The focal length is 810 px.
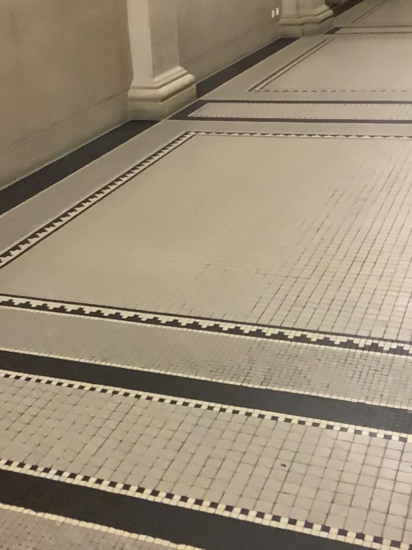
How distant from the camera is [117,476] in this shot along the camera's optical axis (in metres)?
2.13

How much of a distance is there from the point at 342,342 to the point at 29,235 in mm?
1798

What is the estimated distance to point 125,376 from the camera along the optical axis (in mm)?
2611

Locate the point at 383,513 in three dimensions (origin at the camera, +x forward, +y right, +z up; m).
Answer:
(1.94, 0.42, -0.57)

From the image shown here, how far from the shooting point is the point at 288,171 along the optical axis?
15.2 ft

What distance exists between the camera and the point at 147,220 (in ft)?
13.1

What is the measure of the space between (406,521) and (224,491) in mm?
449

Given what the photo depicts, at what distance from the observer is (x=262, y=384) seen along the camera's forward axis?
2.52m

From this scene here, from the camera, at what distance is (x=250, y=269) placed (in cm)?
336

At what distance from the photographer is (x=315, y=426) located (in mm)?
2294

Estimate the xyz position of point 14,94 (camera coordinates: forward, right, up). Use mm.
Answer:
(4709, -1119, 1053)

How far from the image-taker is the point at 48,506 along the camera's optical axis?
79.4 inches

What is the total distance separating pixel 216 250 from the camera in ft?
11.7

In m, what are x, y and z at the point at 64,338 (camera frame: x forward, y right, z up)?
(2.89, -0.51, -0.23)
